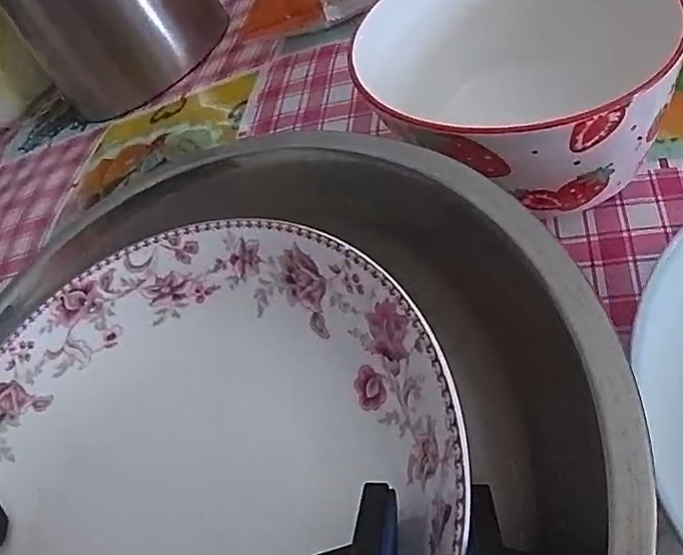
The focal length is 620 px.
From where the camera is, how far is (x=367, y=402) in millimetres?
149

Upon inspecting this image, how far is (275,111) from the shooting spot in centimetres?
30.2

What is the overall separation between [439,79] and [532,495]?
0.178m

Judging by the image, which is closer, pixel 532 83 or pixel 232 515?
pixel 232 515

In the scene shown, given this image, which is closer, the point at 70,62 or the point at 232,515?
the point at 232,515

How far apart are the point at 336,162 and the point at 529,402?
0.093 m

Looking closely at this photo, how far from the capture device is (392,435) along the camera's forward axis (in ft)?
0.459

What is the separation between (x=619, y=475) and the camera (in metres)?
0.094

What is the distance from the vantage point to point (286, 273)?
0.172 meters

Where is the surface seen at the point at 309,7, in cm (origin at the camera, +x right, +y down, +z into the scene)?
(-2.0, -14.9, 31.6)

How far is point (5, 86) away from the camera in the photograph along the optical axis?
16.21 inches

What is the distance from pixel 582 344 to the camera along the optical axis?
0.367 feet

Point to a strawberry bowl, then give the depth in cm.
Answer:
(519, 66), 24.0 cm

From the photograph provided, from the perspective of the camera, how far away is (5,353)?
19.0 centimetres

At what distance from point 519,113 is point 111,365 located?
0.178 m

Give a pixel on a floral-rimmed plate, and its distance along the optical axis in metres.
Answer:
[193, 427], 0.171 metres

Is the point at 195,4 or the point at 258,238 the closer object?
the point at 258,238

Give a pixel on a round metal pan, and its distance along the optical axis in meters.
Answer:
(564, 327), 0.116 meters

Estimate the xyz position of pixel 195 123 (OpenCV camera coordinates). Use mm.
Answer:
(-81, -85, 328)

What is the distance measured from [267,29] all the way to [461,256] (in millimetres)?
231
